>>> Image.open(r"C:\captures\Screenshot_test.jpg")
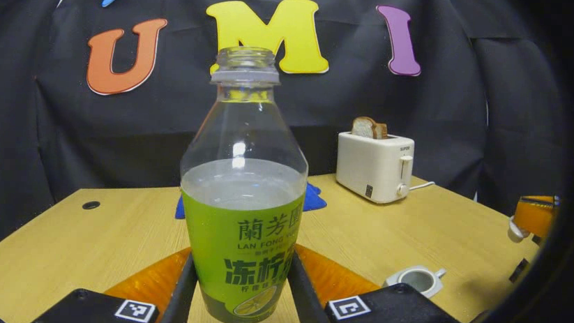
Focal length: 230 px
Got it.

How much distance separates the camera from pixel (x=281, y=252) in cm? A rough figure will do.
10
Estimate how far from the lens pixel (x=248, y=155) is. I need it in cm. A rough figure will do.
9
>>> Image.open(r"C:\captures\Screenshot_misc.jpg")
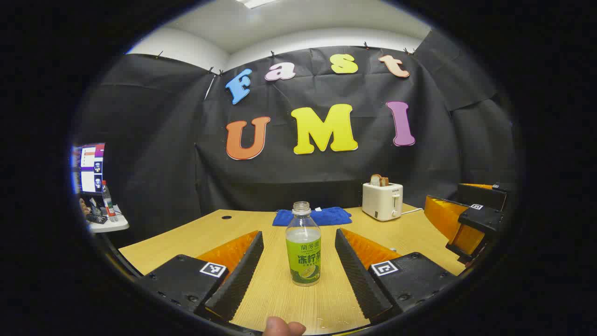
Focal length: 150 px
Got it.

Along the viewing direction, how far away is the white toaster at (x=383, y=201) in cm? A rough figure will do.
48
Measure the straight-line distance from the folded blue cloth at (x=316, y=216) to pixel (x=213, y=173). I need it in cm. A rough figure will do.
65
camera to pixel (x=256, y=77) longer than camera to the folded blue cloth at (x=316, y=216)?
Yes.
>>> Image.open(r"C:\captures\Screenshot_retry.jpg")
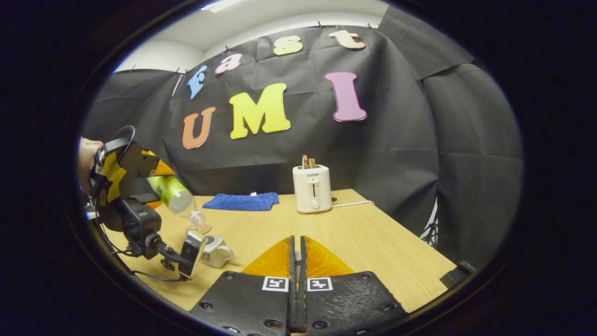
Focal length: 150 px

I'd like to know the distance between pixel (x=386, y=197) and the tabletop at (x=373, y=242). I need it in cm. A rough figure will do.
49
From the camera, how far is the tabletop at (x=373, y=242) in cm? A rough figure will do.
28
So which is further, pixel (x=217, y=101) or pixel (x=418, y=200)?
pixel (x=217, y=101)
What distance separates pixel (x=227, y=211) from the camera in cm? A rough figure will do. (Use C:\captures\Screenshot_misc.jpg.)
73
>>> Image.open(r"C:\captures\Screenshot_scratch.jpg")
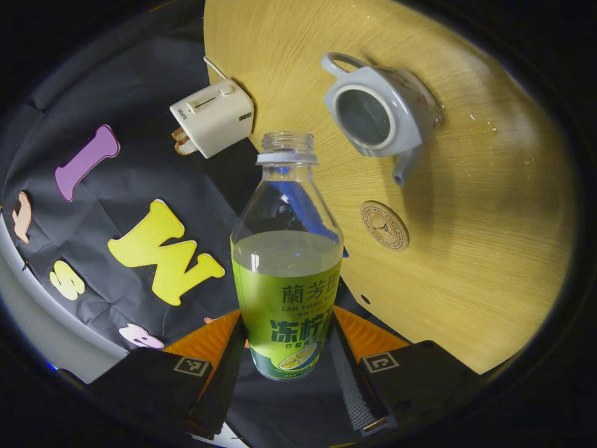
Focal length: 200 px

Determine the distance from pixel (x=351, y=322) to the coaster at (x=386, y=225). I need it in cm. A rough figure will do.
26
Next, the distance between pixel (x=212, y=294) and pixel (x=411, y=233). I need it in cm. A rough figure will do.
62
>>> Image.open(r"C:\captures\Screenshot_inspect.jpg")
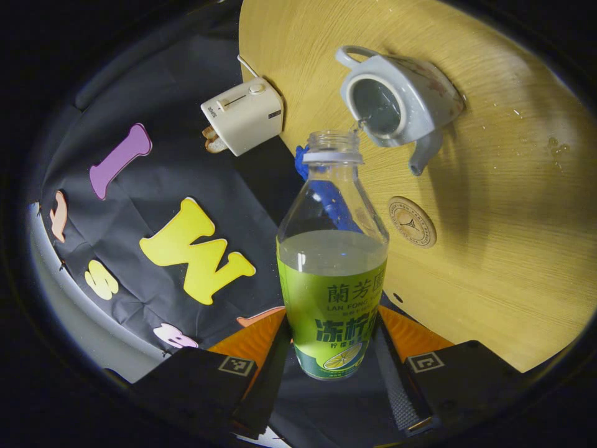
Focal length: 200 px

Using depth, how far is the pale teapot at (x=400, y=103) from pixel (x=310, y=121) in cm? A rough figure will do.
32
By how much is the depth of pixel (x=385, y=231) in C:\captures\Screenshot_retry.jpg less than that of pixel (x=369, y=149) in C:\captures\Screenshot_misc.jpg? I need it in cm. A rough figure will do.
38
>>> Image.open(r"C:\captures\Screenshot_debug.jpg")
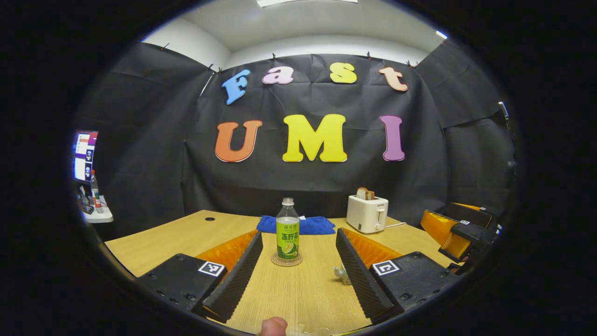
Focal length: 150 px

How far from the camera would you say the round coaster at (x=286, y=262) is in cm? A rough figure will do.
32
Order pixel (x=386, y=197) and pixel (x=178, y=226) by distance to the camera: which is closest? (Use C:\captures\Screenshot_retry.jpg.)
pixel (x=178, y=226)
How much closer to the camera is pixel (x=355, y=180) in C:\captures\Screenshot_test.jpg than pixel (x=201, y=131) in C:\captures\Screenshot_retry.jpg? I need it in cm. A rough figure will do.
33
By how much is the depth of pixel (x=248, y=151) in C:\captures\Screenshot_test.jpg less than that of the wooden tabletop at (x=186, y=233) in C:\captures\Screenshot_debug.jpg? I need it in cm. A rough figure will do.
29
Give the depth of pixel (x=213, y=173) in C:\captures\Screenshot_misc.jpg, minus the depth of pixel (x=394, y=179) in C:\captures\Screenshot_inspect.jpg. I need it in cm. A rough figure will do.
52
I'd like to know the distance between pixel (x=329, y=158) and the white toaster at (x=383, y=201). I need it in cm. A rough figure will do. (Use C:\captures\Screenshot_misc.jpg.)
36
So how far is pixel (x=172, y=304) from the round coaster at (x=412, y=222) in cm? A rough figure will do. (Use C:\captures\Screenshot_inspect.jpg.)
85
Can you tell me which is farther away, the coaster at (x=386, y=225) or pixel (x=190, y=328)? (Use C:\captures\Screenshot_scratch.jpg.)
pixel (x=190, y=328)
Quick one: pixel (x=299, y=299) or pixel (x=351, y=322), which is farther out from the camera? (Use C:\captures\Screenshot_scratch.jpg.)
pixel (x=351, y=322)
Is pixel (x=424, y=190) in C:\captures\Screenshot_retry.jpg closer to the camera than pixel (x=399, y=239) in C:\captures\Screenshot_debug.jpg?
No.
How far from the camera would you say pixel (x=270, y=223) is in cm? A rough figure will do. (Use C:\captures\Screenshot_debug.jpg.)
61
